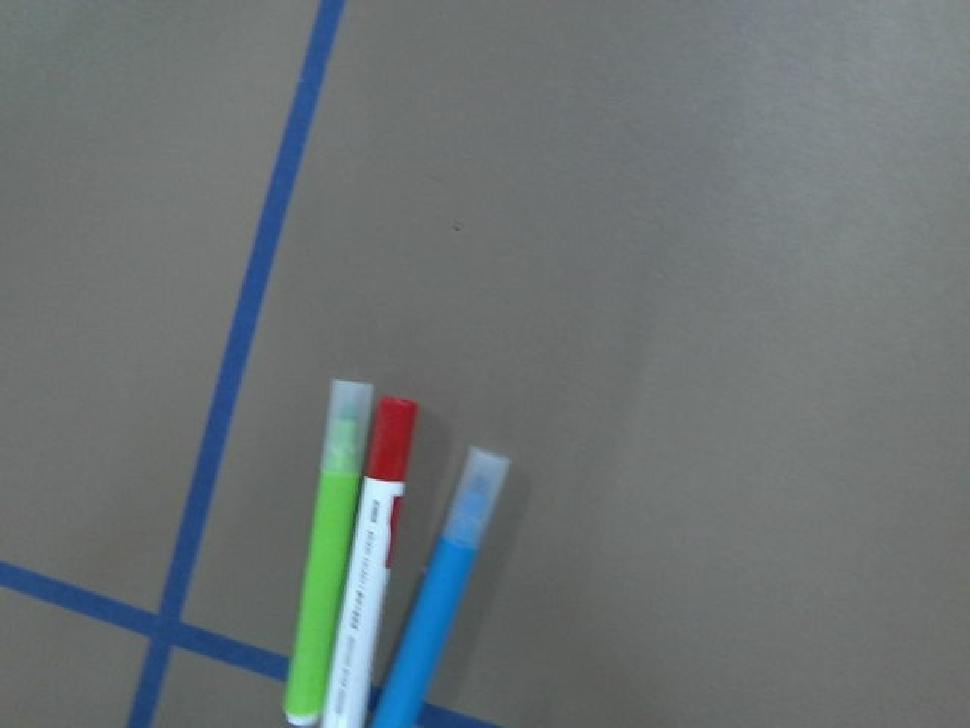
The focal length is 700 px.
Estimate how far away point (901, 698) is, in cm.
25.0
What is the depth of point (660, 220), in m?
0.266
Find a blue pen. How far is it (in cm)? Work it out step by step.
Pixel: (482, 476)
Opposite edges: (423, 586), (459, 599)
Size in the image = sqrt((459 - 423)^2 + (599 - 586)^2) = 38 px
True size ≈ 1.4 cm
Depth = focal length * true size / size in the image = 700 * 1.4 / 38 = 25.8 cm
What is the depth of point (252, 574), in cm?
28.1
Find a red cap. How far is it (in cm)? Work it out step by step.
Pixel: (396, 413)
Opposite edges: (384, 480), (399, 399)
Size in the image = sqrt((399 - 384)^2 + (480 - 399)^2) = 82 px
True size ≈ 3.1 cm
Depth = focal length * true size / size in the image = 700 * 3.1 / 82 = 26.5 cm
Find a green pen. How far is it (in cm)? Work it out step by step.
Pixel: (341, 461)
Opposite edges: (309, 551), (347, 557)
Size in the image = sqrt((347 - 309)^2 + (557 - 551)^2) = 38 px
True size ≈ 1.4 cm
Depth = focal length * true size / size in the image = 700 * 1.4 / 38 = 25.8 cm
